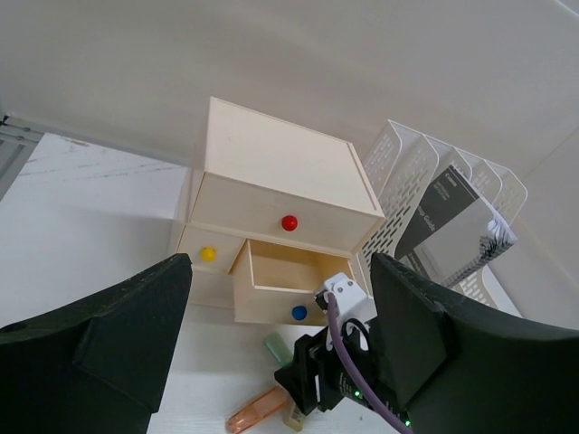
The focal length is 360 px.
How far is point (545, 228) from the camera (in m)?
0.868
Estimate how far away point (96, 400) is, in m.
0.078
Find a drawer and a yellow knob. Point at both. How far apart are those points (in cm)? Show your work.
Drawer: at (226, 246), depth ≈ 44.2 cm
Yellow knob: at (208, 253), depth ≈ 43.8 cm
Offset in the image plane ≈ 2.3 cm
Depth offset = 44.2 - 43.8 = 0.4 cm
Straight-line distance = √(offset in the image plane² + depth offset²) = √(2.3² + 0.4²) = 2.3 cm
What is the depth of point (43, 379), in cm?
6.1
